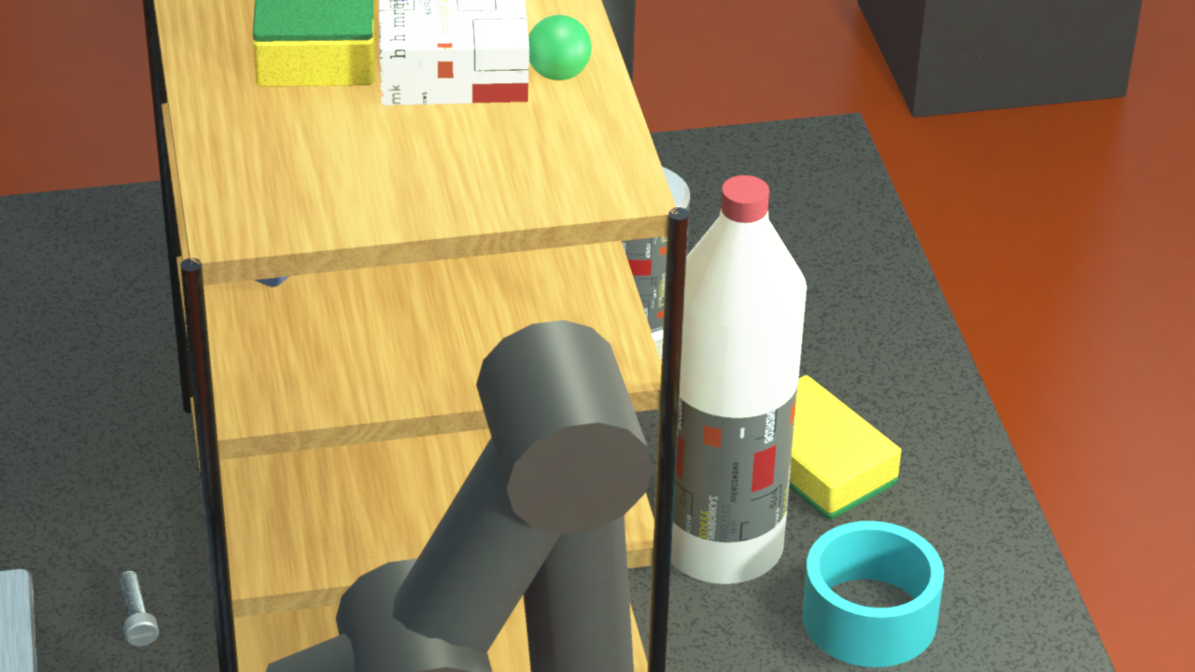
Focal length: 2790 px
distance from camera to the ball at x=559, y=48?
166 cm.
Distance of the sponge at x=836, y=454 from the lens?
200 cm.
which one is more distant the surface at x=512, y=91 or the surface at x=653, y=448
The surface at x=653, y=448.
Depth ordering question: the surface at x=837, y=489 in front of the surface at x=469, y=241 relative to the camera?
Nope.
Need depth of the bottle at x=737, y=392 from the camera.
183 cm.
